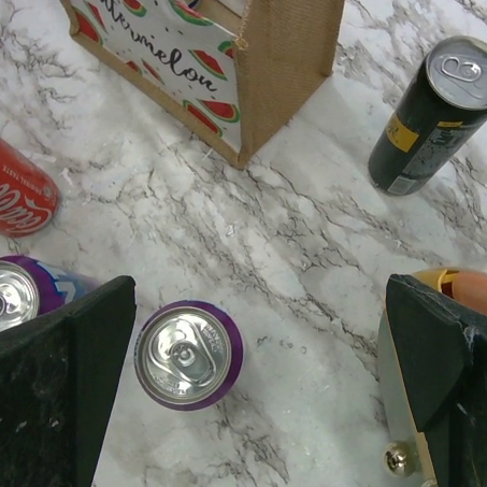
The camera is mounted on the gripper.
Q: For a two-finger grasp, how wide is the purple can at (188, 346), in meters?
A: 0.063 m
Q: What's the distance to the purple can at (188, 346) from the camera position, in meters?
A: 0.243 m
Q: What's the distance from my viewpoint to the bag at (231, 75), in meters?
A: 0.288 m
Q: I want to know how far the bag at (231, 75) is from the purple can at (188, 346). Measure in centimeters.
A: 17.9 cm
